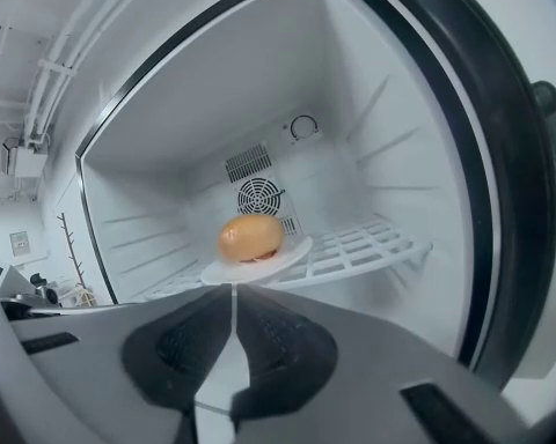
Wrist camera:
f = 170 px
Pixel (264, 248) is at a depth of 21.3 centimeters.
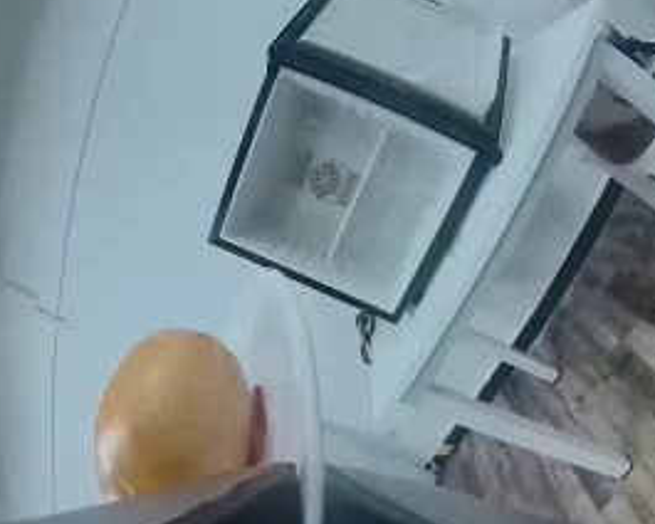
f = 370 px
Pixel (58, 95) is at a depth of 138.8 centimeters.
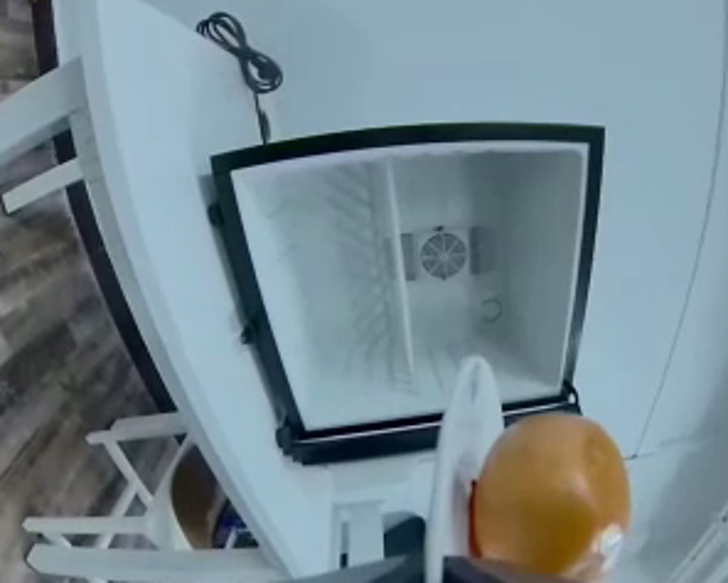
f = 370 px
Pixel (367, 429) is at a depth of 54.9 centimeters.
